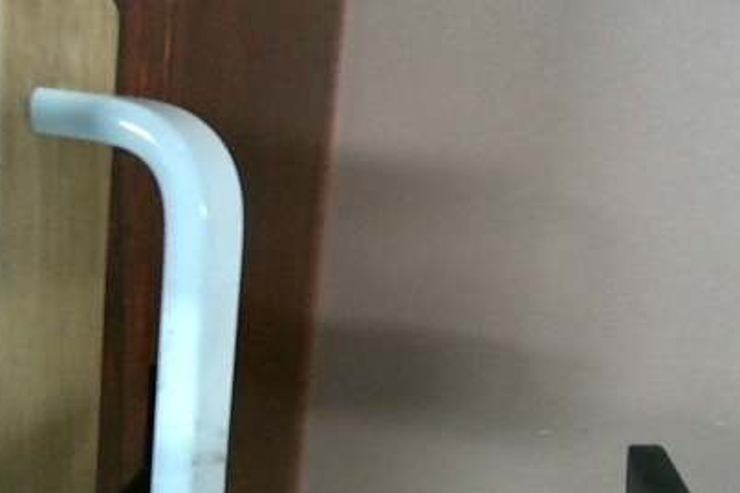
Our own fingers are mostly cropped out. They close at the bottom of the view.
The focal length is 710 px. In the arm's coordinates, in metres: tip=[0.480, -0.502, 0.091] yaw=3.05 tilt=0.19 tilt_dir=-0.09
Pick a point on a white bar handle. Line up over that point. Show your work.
White bar handle: at (185, 154)
Spot straight below the gripper: (488, 353)
Offset right in the picture ~ -0.019 m
Offset up in the picture ~ 0.077 m
Picture right, in the arm's axes = (cos(yaw), sin(yaw)) = (cos(3.05), sin(3.05)) = (-0.996, 0.091)
Picture up, in the arm's axes = (-sin(yaw), cos(yaw)) = (-0.091, -0.996)
Move = offset right * picture right + offset up * picture up = -0.019 * (-0.996, 0.091) + 0.077 * (-0.091, -0.996) = (0.012, -0.078) m
Target = tip + move = (0.480, -0.502) + (0.012, -0.078) = (0.492, -0.580) m
Length of the move = sqrt(0.012**2 + (-0.078)**2) = 0.079 m
Lined up already (within 0.02 m)? 0.079 >= 0.02, so no
